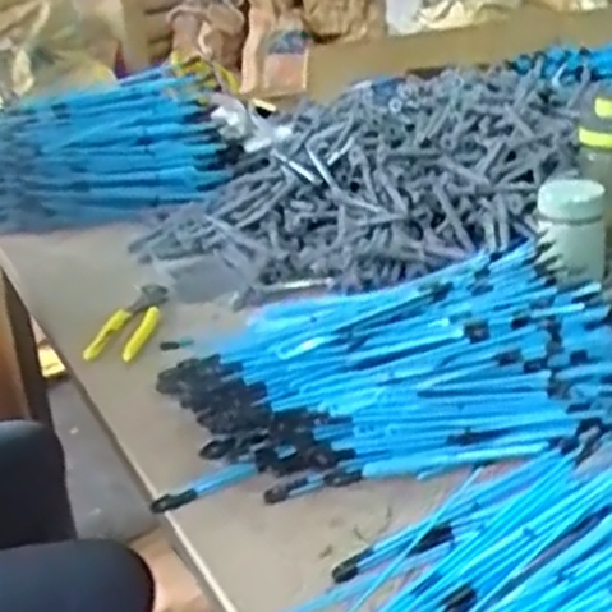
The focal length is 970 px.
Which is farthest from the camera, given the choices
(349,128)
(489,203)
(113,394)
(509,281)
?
(349,128)

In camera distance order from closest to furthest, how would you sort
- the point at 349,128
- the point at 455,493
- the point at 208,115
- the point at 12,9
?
the point at 455,493 < the point at 349,128 < the point at 208,115 < the point at 12,9

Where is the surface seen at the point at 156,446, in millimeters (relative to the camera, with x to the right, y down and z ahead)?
(-123, 115, 801)

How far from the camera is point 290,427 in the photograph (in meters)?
0.697

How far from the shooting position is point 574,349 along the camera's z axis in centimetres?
76.6

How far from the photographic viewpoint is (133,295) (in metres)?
1.063

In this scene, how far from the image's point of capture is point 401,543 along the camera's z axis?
24.83 inches

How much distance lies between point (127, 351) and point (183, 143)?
1.583ft

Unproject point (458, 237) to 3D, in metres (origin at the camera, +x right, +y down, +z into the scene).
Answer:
(0.173, -0.078, 1.097)

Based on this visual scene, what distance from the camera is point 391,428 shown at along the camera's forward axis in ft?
2.317

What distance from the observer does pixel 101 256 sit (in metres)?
1.165

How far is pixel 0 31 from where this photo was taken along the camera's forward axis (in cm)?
226.1

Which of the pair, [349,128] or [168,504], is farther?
[349,128]

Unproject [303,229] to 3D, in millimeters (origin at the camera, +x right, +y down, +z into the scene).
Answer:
(-3, -91, 1146)

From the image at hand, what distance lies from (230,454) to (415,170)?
52.4cm

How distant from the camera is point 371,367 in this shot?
0.745 meters

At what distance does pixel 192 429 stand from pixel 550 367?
0.959ft

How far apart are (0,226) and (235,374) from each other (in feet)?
2.149

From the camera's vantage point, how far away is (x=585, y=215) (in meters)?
0.953

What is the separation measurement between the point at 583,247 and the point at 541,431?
0.279 metres

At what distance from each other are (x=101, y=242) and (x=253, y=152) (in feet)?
0.935

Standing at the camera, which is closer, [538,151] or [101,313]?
[101,313]

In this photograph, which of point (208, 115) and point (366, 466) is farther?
point (208, 115)
